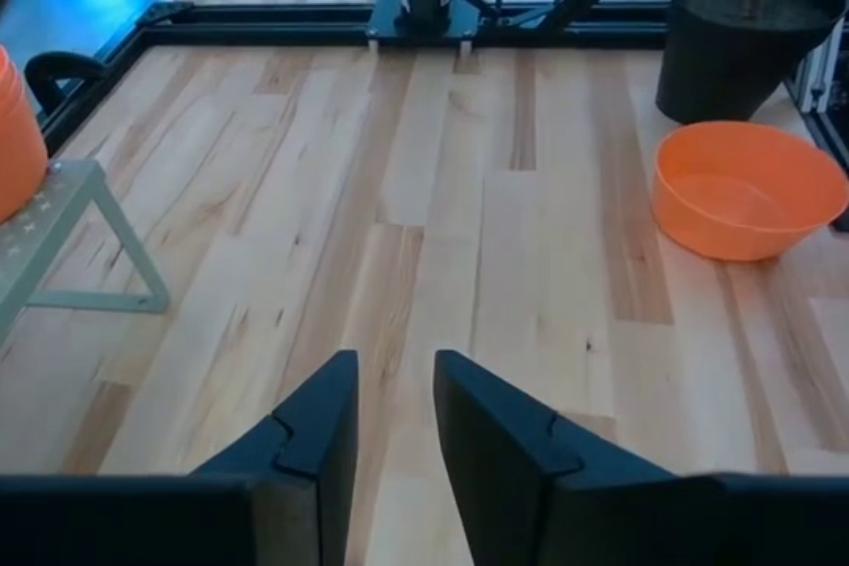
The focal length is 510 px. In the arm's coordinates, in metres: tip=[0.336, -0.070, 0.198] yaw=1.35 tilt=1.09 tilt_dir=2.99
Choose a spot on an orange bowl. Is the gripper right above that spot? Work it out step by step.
Orange bowl: pixel (749, 186)
Where the gripper would land: below the picture
Error right in the picture: about 0.287 m
Error up in the picture: about 0.274 m
Picture right, in the arm's axes = (cos(yaw), sin(yaw)) = (cos(1.35), sin(1.35)) = (0.219, 0.976)
Picture up, in the arm's axes = (-sin(yaw), cos(yaw)) = (-0.976, 0.219)
Move = error right * picture right + error up * picture up = 0.287 * (0.219, 0.976) + 0.274 * (-0.976, 0.219) = (-0.205, 0.340) m
Goal = tip + move = (0.336, -0.070) + (-0.205, 0.340) = (0.131, 0.270) m
Length of the move = sqrt((-0.205)^2 + 0.340^2) = 0.397 m
Lined up (within 0.02 m)? 0.397 >= 0.02, so no
